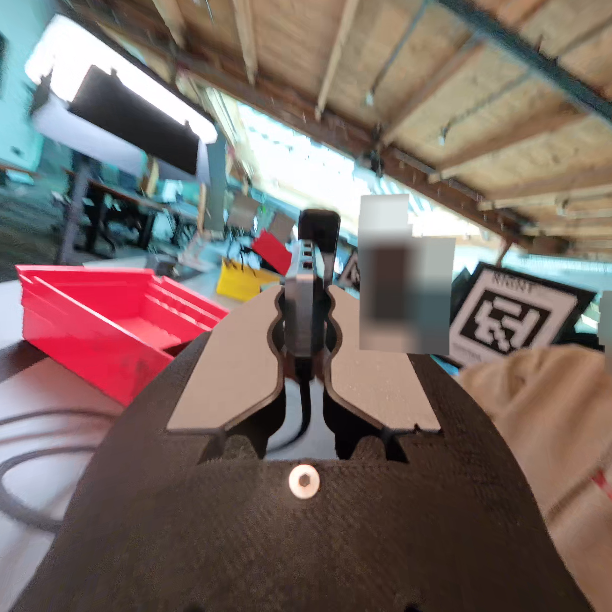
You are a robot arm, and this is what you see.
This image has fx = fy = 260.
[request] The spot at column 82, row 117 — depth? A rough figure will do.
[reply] Roughly 33 centimeters from the viewpoint.
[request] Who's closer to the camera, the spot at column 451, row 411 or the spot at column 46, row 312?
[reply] Going with the spot at column 451, row 411.
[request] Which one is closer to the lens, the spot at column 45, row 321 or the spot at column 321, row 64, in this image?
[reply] The spot at column 45, row 321 is nearer the lens.
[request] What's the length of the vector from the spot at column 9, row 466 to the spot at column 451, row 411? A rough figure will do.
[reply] Just about 35 centimeters.
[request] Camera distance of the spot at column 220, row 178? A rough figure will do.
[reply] Approximately 117 centimeters.
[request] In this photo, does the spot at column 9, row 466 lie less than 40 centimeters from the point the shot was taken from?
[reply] Yes
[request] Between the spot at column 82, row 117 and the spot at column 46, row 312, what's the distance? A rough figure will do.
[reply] That's roughly 26 centimeters.
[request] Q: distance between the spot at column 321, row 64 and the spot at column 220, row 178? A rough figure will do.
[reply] I'd say 384 centimeters.
